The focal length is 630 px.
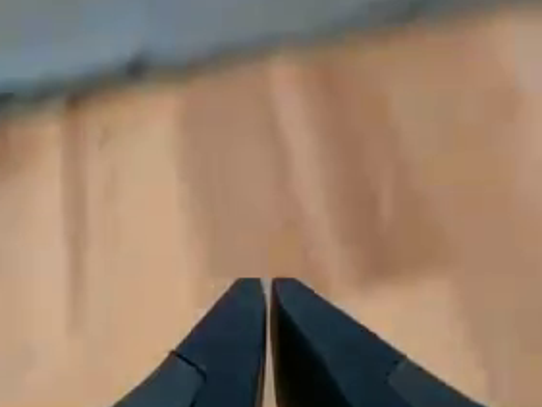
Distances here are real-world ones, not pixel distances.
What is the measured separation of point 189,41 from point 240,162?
0.064 metres

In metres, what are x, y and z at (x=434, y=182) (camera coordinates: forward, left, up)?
(0.221, -0.055, 0.007)

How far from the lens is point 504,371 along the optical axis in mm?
191

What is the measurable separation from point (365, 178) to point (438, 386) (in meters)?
0.158

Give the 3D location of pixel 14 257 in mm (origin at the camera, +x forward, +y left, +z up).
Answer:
(225, 96, -20)

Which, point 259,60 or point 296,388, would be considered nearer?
point 296,388

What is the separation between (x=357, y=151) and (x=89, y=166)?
102mm

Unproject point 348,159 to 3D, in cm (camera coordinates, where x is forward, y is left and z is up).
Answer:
(22.8, -2.7, 1.6)

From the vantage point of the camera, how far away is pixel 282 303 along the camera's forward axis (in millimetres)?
92

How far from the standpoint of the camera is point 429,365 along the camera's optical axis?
0.194 meters

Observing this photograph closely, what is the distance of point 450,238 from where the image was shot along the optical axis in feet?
0.692

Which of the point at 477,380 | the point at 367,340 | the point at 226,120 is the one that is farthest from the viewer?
the point at 226,120

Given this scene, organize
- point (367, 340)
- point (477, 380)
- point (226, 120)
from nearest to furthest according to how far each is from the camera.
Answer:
point (367, 340) → point (477, 380) → point (226, 120)

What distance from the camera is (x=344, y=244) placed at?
0.214m

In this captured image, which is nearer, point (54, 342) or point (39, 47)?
point (54, 342)

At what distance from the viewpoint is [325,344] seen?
7.8cm

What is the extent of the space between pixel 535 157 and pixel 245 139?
0.330 ft

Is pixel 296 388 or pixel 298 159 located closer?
pixel 296 388

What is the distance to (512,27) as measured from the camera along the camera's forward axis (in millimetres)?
245

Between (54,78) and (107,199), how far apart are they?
0.068m

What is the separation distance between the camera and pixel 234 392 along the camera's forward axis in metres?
0.065

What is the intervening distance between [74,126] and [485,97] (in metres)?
0.158

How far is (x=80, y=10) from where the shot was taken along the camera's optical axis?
27.6 centimetres
